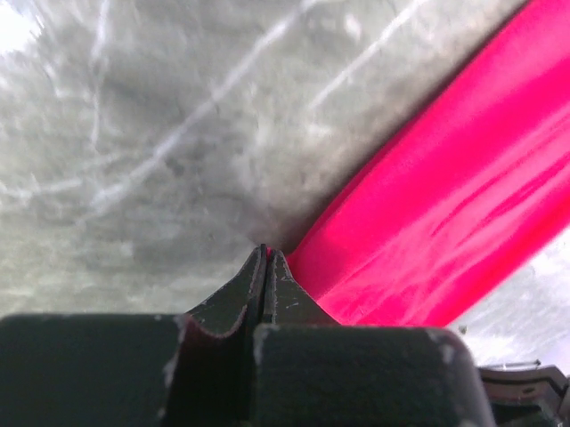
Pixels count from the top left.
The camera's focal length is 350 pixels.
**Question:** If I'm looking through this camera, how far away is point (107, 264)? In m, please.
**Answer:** 0.139

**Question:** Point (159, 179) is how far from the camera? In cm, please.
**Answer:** 12.6

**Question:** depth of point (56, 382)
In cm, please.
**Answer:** 3.0

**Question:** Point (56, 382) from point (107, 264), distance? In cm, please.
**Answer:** 12.1

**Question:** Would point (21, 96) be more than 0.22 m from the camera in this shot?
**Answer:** no

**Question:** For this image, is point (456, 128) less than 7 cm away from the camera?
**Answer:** no

